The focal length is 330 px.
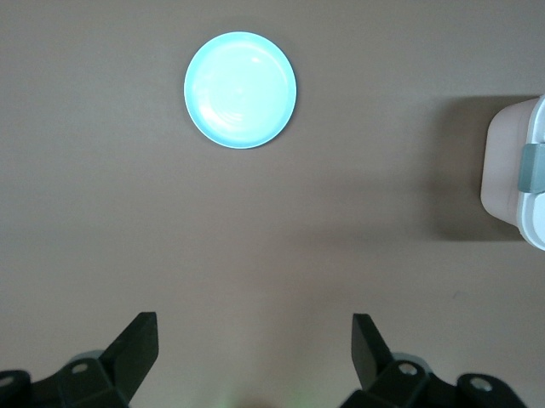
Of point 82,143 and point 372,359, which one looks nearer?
point 372,359

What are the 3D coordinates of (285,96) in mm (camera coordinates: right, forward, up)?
(18, 553, 187)

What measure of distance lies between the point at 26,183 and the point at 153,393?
48.2cm

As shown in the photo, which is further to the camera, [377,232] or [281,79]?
[377,232]

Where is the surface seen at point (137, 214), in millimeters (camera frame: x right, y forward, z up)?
(-253, 605, -13)

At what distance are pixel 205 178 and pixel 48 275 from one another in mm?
362

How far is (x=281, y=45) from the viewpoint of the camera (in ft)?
1.800

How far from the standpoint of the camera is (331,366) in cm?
66.2

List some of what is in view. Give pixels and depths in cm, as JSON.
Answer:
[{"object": "table", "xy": [255, 341], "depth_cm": 65.2}]

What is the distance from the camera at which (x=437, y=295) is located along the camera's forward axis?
0.633m

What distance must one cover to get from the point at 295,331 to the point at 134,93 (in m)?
0.530

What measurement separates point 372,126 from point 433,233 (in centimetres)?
22.9

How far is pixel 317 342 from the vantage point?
65.2cm

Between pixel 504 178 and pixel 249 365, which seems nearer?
pixel 504 178

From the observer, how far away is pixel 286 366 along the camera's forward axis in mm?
663

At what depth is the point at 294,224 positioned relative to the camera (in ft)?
1.991

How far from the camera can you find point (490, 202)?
0.553 meters

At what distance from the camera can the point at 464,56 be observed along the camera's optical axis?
0.550 meters
